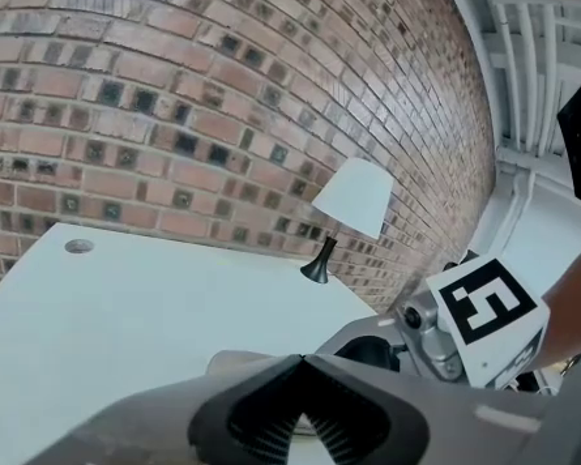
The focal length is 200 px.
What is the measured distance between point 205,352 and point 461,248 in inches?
111.62

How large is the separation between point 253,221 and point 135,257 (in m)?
0.307

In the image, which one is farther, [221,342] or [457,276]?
[221,342]

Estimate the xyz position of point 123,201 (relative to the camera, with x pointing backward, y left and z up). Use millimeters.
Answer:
(-361, 366, 75)

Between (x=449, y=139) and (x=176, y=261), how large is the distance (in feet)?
4.512

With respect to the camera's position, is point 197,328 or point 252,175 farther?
point 252,175

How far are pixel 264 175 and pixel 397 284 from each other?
1207mm

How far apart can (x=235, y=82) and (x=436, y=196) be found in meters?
1.208

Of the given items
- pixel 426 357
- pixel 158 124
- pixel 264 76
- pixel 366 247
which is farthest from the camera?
pixel 366 247

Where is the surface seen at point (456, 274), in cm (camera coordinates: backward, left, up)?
(-11.9, -12.5, -2.9)

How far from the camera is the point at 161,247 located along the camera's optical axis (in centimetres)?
39.7

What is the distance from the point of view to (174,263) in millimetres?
370

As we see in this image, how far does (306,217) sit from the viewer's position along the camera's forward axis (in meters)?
0.628

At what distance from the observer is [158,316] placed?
0.233 metres

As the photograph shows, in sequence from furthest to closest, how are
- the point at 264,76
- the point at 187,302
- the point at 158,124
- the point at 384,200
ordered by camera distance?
the point at 384,200
the point at 264,76
the point at 158,124
the point at 187,302

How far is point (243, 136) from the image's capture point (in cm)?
44.4

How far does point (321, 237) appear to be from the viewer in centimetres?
69.7

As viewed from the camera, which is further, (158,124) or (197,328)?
(158,124)

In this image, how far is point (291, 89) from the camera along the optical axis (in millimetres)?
446

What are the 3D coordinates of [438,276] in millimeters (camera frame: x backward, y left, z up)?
(-131, -117, -32)

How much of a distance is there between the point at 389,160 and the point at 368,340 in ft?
2.460

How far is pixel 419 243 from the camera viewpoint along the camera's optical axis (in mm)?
1160

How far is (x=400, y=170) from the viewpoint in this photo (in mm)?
769
